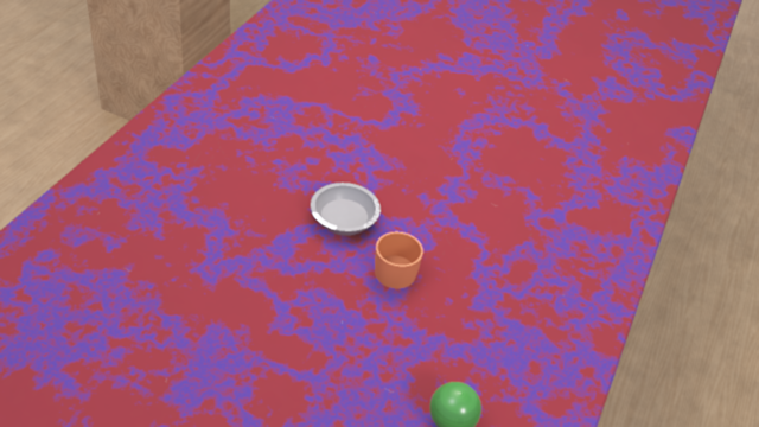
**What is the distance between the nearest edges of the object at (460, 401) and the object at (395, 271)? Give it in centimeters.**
11.9 cm.

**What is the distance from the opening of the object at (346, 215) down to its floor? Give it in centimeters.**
1.2 cm.

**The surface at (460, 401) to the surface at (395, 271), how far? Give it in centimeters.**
14.8 cm.

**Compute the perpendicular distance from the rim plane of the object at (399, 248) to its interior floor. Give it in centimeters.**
2.8 cm.

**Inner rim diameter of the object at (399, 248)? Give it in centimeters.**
3.9 cm.

